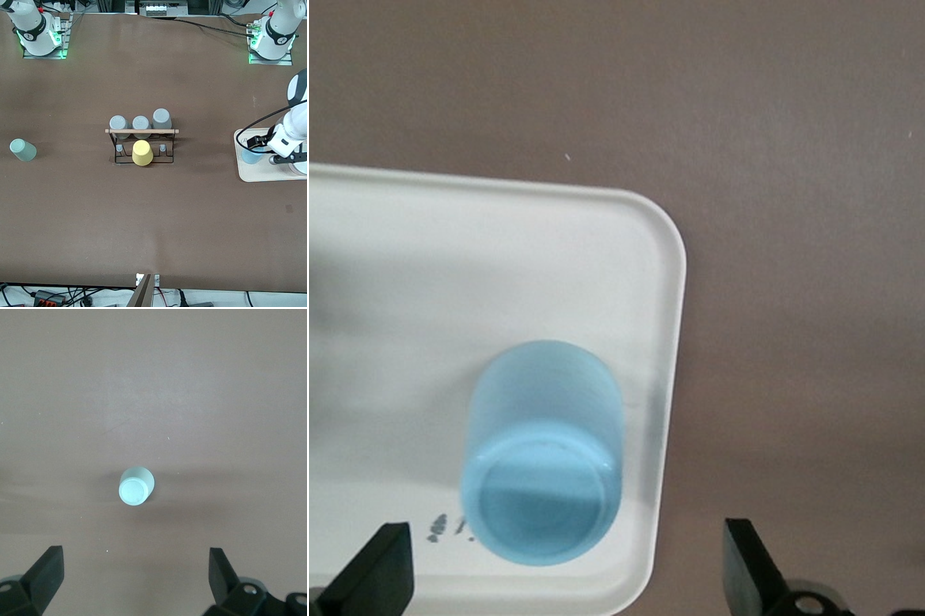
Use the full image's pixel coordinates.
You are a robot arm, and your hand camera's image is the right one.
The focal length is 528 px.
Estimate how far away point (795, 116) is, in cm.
24.2
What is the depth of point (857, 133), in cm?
24.7
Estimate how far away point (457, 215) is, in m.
0.23
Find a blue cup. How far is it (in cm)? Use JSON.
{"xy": [541, 468], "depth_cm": 17.3}
